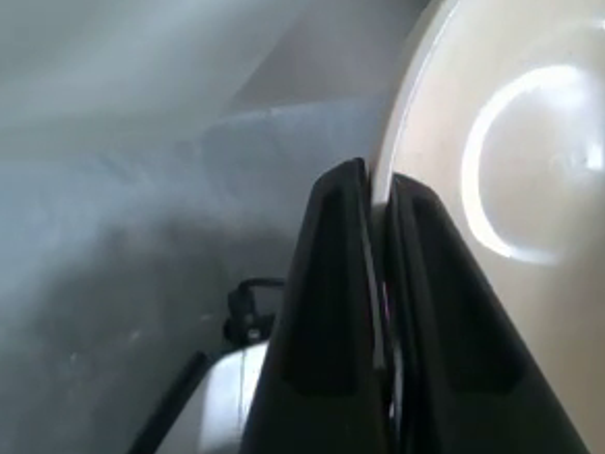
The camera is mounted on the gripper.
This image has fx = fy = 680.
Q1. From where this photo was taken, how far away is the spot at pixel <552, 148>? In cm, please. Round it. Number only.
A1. 19

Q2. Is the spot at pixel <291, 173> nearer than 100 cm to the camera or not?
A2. Yep.

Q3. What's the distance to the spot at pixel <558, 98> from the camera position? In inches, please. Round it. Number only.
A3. 7

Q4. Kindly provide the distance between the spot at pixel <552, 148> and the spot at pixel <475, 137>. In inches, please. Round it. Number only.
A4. 1

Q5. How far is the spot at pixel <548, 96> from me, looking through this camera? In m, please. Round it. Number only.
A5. 0.18

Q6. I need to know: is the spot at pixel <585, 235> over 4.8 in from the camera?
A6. Yep.

